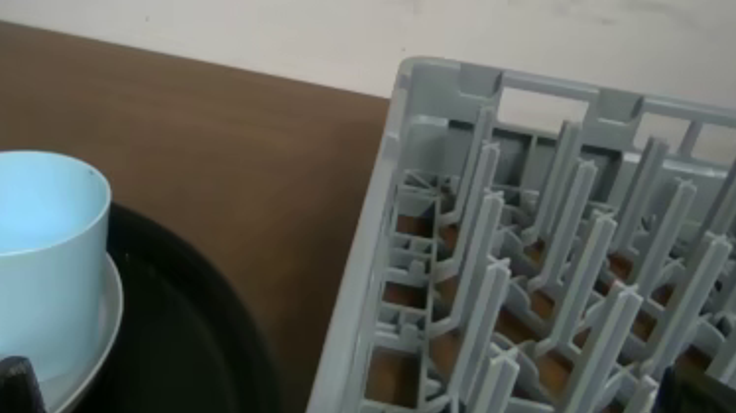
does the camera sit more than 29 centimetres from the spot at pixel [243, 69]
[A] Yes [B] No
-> A
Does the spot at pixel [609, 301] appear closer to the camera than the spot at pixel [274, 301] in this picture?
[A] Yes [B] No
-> A
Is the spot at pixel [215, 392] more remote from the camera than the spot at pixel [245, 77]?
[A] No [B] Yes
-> A
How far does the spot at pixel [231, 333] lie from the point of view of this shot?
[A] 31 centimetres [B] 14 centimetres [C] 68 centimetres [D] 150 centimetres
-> A
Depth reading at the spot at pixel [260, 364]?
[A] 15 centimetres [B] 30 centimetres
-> B
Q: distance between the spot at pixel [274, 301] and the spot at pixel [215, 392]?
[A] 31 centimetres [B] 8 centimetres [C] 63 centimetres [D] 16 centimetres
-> B
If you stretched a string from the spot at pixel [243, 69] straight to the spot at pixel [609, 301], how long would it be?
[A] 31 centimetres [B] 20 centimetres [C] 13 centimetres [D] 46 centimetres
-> D
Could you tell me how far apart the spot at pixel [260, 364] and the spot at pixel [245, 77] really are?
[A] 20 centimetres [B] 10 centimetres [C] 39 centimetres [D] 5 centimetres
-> C
